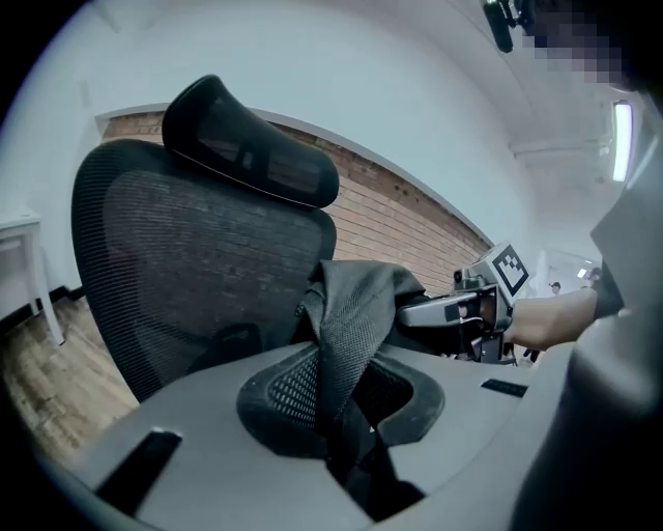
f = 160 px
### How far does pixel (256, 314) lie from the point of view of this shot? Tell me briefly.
From the lens, pixel (256, 314) is about 273 millimeters away.

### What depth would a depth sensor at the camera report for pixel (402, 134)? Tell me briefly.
Pixel (402, 134) is at a depth of 679 millimeters.

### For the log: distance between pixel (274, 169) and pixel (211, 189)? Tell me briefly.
Taking depth into account, pixel (274, 169) and pixel (211, 189) are 116 millimeters apart.

